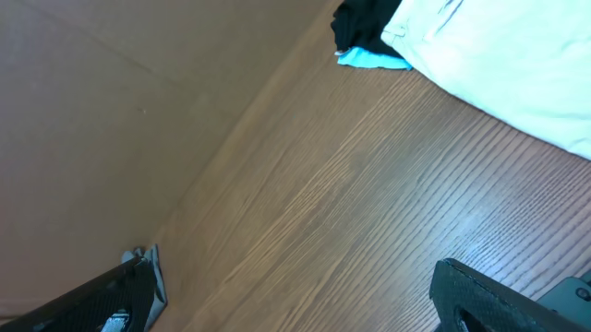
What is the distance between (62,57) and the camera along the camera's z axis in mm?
609

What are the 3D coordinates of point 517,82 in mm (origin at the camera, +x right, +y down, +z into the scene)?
(282, -103, 373)

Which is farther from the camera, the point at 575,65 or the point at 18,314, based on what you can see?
the point at 18,314

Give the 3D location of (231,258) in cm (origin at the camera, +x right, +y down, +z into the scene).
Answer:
(-14.0, 21.4, 68.0)

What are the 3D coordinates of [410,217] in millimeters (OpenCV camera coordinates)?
(171, 76, 434)

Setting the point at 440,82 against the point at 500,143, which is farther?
the point at 440,82

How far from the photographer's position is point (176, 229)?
907mm

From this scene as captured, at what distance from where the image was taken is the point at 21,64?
0.587m

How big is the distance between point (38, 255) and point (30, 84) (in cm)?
51.7

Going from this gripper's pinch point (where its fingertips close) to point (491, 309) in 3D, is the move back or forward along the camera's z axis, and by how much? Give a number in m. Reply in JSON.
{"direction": "back", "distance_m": 0.026}

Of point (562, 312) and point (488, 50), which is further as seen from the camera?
point (488, 50)

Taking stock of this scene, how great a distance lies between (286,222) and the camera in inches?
23.61

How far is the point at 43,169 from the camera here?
71.6cm

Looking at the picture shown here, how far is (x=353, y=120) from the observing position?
574 millimetres

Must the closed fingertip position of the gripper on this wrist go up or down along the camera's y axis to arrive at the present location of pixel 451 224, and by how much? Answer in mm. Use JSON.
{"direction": "down", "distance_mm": 44}

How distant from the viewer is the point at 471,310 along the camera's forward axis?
0.076 meters

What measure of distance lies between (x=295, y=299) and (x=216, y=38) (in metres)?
0.607

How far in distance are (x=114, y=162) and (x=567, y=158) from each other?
90.0 centimetres

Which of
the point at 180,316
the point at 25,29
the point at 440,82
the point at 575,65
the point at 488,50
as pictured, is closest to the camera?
the point at 575,65

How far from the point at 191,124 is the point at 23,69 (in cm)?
35.5

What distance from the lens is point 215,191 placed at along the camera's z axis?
0.831 metres

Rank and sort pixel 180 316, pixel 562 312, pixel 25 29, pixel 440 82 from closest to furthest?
1. pixel 562 312
2. pixel 440 82
3. pixel 25 29
4. pixel 180 316

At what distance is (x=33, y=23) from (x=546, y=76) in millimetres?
834

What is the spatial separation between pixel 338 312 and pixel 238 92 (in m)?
0.604

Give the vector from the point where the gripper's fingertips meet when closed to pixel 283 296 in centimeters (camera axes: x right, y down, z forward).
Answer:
(-1.8, 20.5, 44.8)

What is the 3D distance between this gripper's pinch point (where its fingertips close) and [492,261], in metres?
0.354

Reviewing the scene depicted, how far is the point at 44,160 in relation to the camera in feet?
2.317
